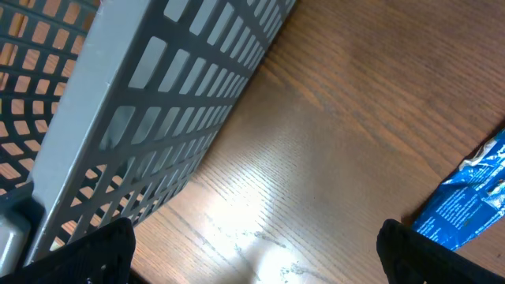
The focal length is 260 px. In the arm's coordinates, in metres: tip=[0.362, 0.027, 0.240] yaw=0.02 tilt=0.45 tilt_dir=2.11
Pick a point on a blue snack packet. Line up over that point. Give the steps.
Blue snack packet: at (465, 207)
Going straight down, the gripper lands at: (297, 155)
Error right in the image: about 0.184 m
Error up in the image: about -0.047 m
Image right, in the arm's axes = (cos(yaw), sin(yaw)) = (cos(0.02), sin(0.02)) = (1.000, 0.020)
Image up, in the arm's axes = (-sin(yaw), cos(yaw)) = (-0.020, 1.000)
Move = error right * image right + error up * image up = 0.184 * (1.000, 0.020) + (-0.047) * (-0.020, 1.000) = (0.185, -0.043) m
New position = tip + move = (0.362, 0.027) + (0.185, -0.043) = (0.547, -0.016) m
Length of the move = sqrt(0.185^2 + (-0.043)^2) = 0.190 m
Lined up to begin with (within 0.02 m)? 0.190 >= 0.02, so no
